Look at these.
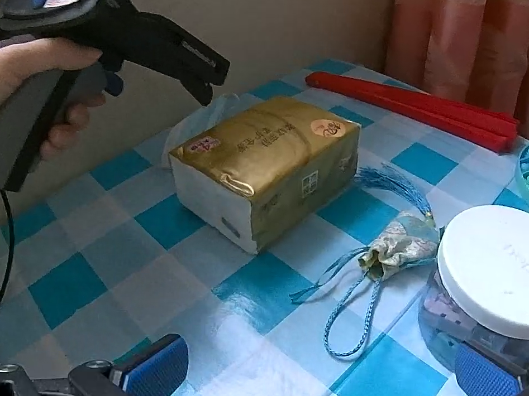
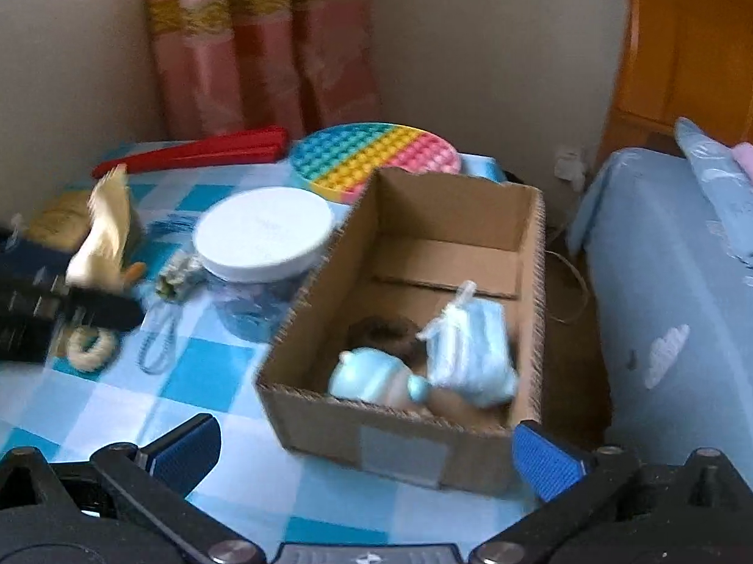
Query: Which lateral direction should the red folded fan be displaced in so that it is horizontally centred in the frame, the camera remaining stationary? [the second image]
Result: Right
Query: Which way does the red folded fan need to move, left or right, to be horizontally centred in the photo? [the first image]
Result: Left
